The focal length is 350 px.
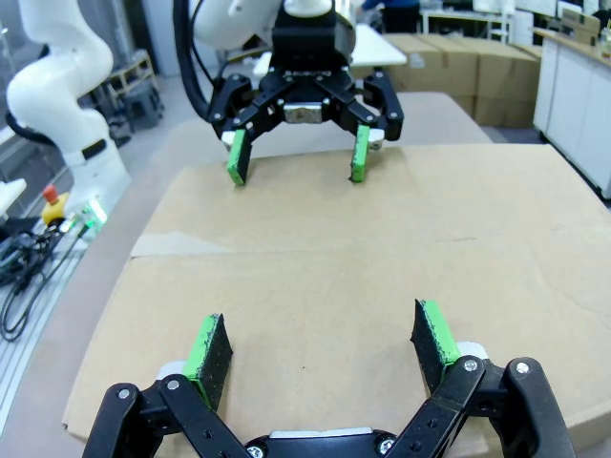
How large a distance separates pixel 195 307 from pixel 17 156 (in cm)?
315.7

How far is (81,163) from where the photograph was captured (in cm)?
55.5

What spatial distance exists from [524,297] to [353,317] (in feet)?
0.290

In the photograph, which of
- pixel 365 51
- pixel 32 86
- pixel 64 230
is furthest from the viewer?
pixel 365 51

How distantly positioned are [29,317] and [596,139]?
105.95 inches

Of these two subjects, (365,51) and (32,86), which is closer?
(32,86)

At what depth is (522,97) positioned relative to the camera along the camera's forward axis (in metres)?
2.266

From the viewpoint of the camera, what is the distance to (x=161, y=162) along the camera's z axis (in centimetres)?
57.0

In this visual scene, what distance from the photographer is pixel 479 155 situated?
25.9 cm

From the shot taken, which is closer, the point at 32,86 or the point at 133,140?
the point at 32,86

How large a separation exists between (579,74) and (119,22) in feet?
17.191

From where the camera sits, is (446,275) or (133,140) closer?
(446,275)

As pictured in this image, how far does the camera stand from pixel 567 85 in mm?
1732

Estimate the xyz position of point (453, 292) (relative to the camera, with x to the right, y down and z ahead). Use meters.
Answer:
(0.073, 0.028, 0.160)

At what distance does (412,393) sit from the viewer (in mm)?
125

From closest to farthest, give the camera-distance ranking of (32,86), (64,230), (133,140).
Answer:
1. (32,86)
2. (64,230)
3. (133,140)

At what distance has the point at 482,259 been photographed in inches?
6.83

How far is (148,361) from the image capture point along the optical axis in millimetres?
149

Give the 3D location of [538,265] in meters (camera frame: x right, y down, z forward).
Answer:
(0.129, 0.016, 0.163)

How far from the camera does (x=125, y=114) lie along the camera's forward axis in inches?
121.47

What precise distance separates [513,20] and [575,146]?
3.124 meters

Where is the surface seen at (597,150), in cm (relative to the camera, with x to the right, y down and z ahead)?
(183.7, -54.5, 158.9)

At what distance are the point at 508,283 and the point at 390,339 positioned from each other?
0.071 metres
